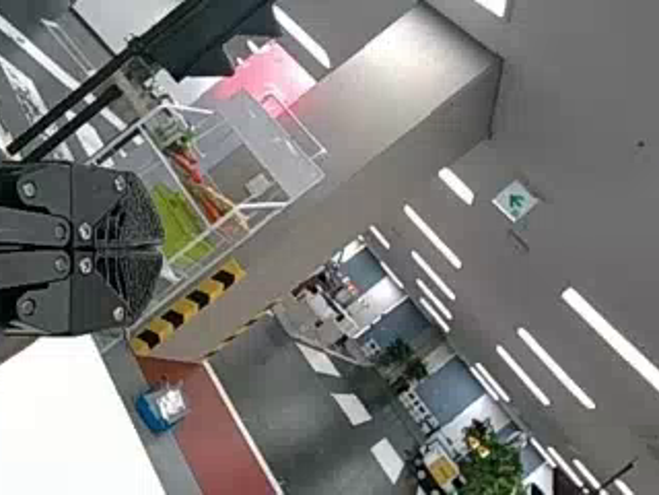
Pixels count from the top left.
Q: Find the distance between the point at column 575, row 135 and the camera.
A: 248.5 centimeters
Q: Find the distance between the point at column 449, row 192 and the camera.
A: 495.8 centimeters
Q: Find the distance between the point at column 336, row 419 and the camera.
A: 597.3 centimeters
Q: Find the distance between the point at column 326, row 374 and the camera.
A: 759.3 centimeters
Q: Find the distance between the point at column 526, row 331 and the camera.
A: 609.0 centimeters
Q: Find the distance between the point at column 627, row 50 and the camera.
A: 186.3 centimeters
